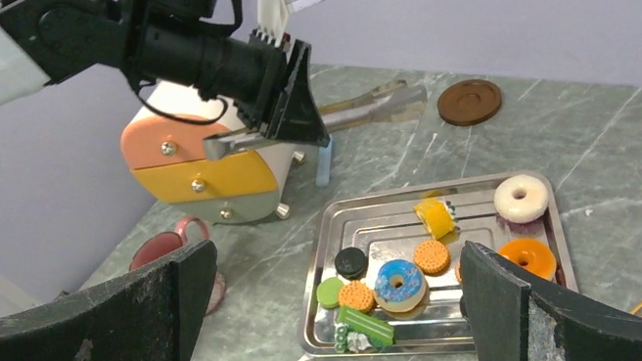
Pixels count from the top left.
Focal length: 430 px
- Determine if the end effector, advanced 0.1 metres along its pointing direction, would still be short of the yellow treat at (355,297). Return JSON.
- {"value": true}
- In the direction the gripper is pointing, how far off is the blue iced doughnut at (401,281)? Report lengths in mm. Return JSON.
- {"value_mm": 196}
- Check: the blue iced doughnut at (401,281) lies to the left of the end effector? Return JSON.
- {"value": false}
